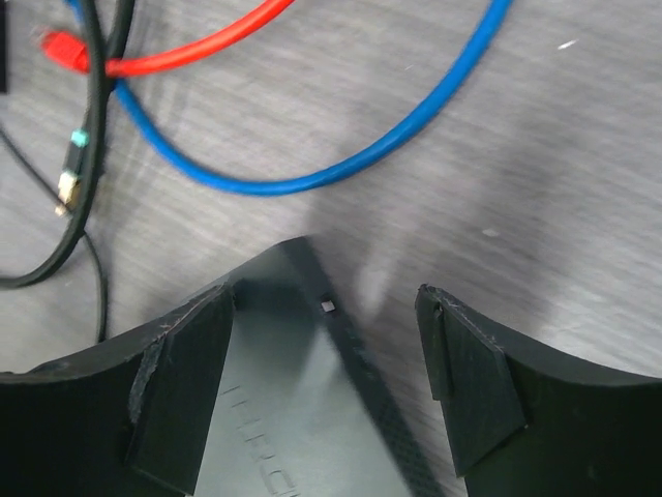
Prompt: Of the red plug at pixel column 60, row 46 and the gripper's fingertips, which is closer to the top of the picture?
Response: the red plug at pixel column 60, row 46

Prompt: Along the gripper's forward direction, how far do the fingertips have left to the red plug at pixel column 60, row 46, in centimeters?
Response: 10.1

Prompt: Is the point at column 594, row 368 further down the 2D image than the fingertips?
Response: yes

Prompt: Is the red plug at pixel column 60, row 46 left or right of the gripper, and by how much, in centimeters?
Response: 11.9 to the left

